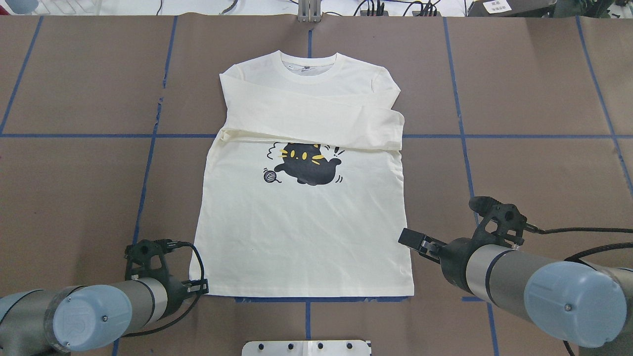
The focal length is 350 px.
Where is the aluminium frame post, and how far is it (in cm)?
(309, 11), 98.9 cm
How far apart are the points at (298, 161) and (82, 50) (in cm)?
70.9
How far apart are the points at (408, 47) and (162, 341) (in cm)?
97.4
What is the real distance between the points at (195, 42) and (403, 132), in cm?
63.9
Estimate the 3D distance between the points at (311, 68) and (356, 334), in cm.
69.0
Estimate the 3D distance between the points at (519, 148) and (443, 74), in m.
0.282
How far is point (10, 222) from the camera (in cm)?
80.6
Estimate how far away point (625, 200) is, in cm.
85.0
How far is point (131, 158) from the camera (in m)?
0.869
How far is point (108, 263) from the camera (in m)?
0.780
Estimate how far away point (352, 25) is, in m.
1.027
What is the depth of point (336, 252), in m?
0.793
